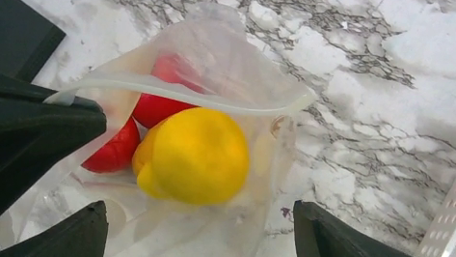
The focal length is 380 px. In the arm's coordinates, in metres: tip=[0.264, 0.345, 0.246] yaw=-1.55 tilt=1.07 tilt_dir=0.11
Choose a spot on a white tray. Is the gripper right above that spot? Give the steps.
White tray: at (452, 245)
Where the gripper would land: (253, 226)
Offset right in the picture: about 0.145 m
Offset up in the picture: about -0.019 m
Picture right, in the arm's axes = (cos(yaw), sin(yaw)) = (cos(-1.55), sin(-1.55)) = (0.021, -1.000)
Picture up, in the arm's axes = (-sin(yaw), cos(yaw)) = (1.000, 0.021)
Move = offset right * picture right + offset up * picture up = 0.145 * (0.021, -1.000) + (-0.019) * (1.000, 0.021) = (-0.016, -0.145) m
Target = tip + move = (0.264, 0.345) + (-0.016, -0.145) = (0.248, 0.200) m
Length of the move = sqrt((-0.016)^2 + (-0.145)^2) = 0.146 m
Lined up (within 0.02 m)? 0.146 >= 0.02, so no
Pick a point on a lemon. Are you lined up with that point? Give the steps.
Lemon: at (191, 159)
Where the gripper would land: (253, 226)
Offset right in the picture: about -0.028 m
Offset up in the picture: about 0.041 m
Picture right, in the arm's axes = (cos(yaw), sin(yaw)) = (cos(-1.55), sin(-1.55)) = (0.021, -1.000)
Picture up, in the arm's axes = (-sin(yaw), cos(yaw)) = (1.000, 0.021)
Move = offset right * picture right + offset up * picture up = -0.028 * (0.021, -1.000) + 0.041 * (1.000, 0.021) = (0.040, 0.029) m
Target = tip + move = (0.264, 0.345) + (0.040, 0.029) = (0.304, 0.374) m
Length of the move = sqrt(0.040^2 + 0.029^2) = 0.049 m
Lined up (within 0.02 m)? 0.049 >= 0.02, so no
